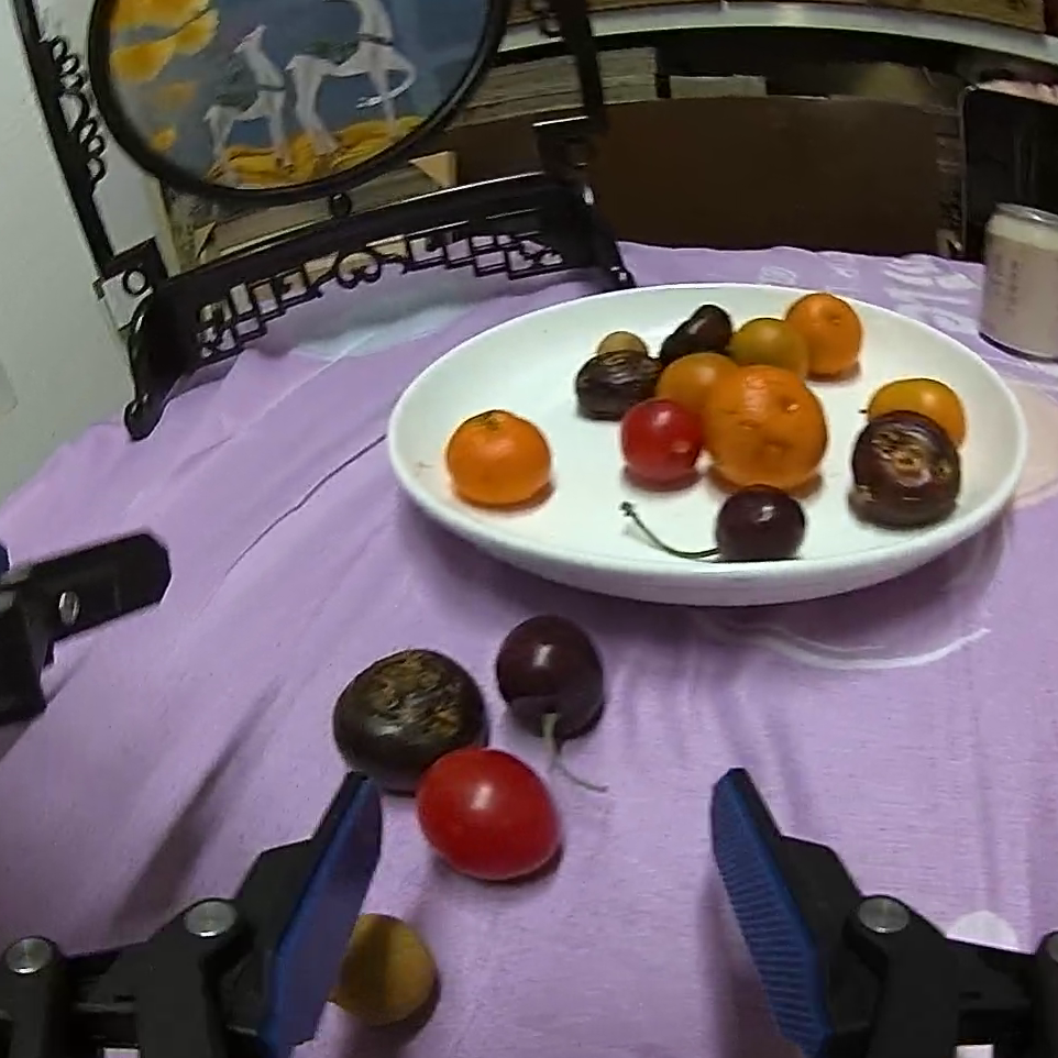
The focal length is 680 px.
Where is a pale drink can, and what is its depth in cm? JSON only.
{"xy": [1031, 280], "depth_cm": 28.6}
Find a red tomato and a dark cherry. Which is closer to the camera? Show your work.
Red tomato: at (489, 814), depth ≈ 13.8 cm
Dark cherry: at (552, 673), depth ≈ 16.3 cm
Compare the depths: 13.8 < 16.3
Answer: red tomato
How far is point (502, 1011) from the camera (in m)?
0.13
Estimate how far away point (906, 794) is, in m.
0.15
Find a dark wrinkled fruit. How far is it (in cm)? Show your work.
Pixel: (409, 715)
Edge pixels: (345, 760), (470, 675)
Apparent size = √((470 - 345)² + (760 - 675)²) = 151 px
True size ≈ 3.9 cm
Depth = focal length · true size / apparent size = 680 · 3.9 / 151 = 17.6 cm
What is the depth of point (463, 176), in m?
1.02
